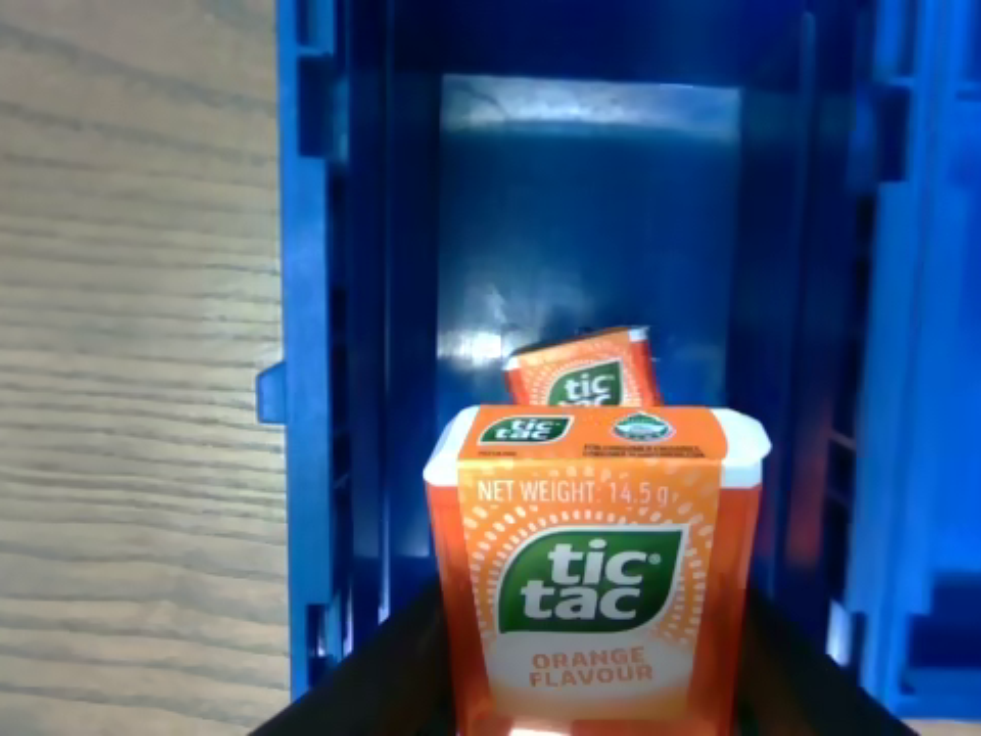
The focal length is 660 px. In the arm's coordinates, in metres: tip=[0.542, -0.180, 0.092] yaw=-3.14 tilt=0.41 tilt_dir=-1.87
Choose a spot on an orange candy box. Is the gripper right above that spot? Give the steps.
Orange candy box: pixel (599, 573)
Where the gripper would land: (582, 614)
Offset right in the image ≈ 0.001 m
Offset up in the image ≈ 0.015 m
Image right, in the arm's axes = (cos(yaw), sin(yaw)) = (cos(-3.14), sin(-3.14)) = (-1.000, -0.002)
Image up, in the arm's axes = (-sin(yaw), cos(yaw)) = (0.002, -1.000)
Move = offset right × image right + offset up × image up = 0.001 × (-1.000, -0.002) + 0.015 × (0.002, -1.000) = (-0.001, -0.015) m
Goal = tip + move = (0.542, -0.180) + (-0.001, -0.015) = (0.541, -0.195) m
Distance to move = √((-0.001)² + (-0.015)²) = 0.015 m
Lined up (within 0.02 m)? 0.015 < 0.02, so yes
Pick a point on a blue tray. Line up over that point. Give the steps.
Blue tray: pixel (340, 307)
Where the gripper would land: (582, 614)
Offset right in the image ≈ -0.036 m
Offset up in the image ≈ 0.045 m
Image right, in the arm's axes = (cos(yaw), sin(yaw)) = (cos(-3.14), sin(-3.14)) = (-1.000, -0.002)
Image up, in the arm's axes = (-sin(yaw), cos(yaw)) = (0.002, -1.000)
Move = offset right × image right + offset up × image up = -0.036 × (-1.000, -0.002) + 0.045 × (0.002, -1.000) = (0.036, -0.045) m
Goal = tip + move = (0.542, -0.180) + (0.036, -0.045) = (0.578, -0.225) m
Distance to move = √(0.036² + (-0.045)²) = 0.058 m
Lined up before the move (within 0.02 m)? 0.058 ≥ 0.02, so no
